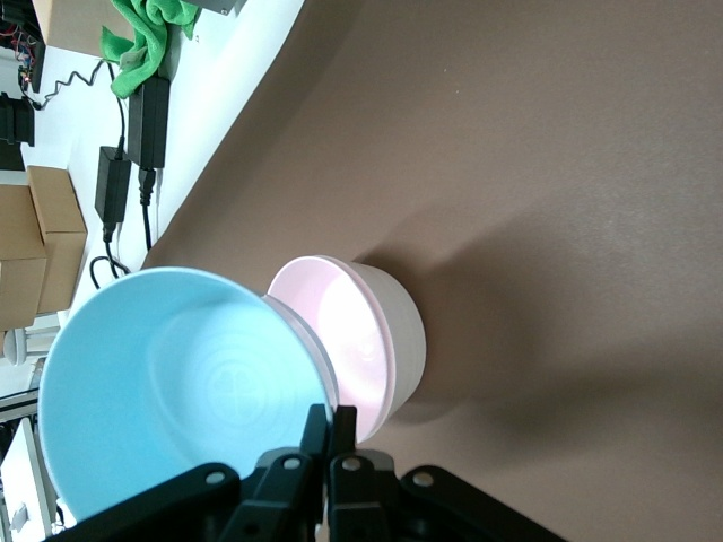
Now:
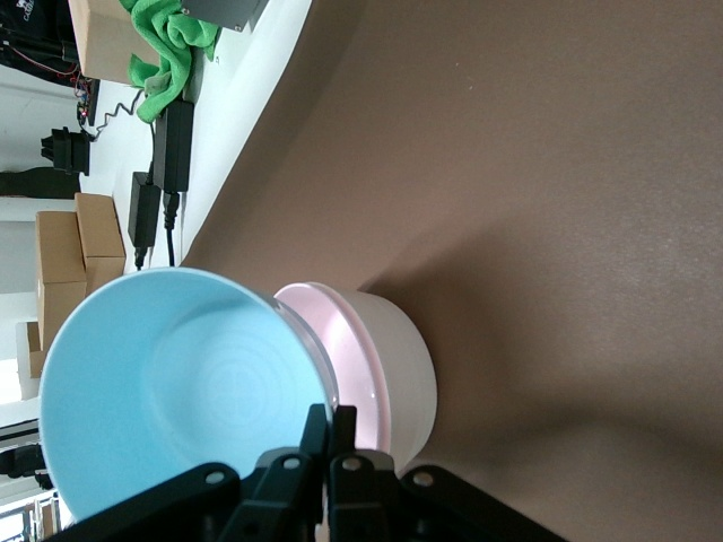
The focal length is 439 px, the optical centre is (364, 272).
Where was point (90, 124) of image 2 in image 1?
[35, 91]
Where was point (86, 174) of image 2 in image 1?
[31, 144]
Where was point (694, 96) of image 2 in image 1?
[632, 116]
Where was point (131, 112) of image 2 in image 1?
[90, 82]
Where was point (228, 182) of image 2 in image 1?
[213, 161]
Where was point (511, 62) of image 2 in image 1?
[493, 74]
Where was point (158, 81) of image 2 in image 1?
[133, 57]
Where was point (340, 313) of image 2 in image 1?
[350, 282]
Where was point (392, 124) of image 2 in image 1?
[385, 118]
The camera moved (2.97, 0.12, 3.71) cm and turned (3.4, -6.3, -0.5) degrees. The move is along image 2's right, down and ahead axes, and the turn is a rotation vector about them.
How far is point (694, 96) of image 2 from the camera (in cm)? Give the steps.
In image 1: (632, 116)
Lens distortion: small
Corrected for the turn = (632, 116) rotated by (-3.4, 6.3, 0.5) degrees = (698, 137)
Shift in y = 137 − 96 = 41 px
Pixels from centre = 137 − 272 = -135 px
Depth = (focal length × move down − pixels from centre × move ahead) ÷ shift = (439 × 0.12 − (-135) × 3.71) ÷ 41 = (52.68 − (-500.85)) ÷ 41 = 553.53 ÷ 41 = 13.5 cm
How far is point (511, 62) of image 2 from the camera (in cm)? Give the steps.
In image 1: (493, 74)
Lens distortion: small
Corrected for the turn = (493, 74) rotated by (-3.4, 6.3, 0.5) degrees = (545, 99)
Shift in y = 99 − 62 = 37 px
Pixels from centre = 99 − 272 = -173 px
Depth = (focal length × move down − pixels from centre × move ahead) ÷ shift = (439 × 0.12 − (-173) × 3.71) ÷ 37 = (52.68 − (-641.83)) ÷ 37 = 694.51 ÷ 37 = 18.8 cm
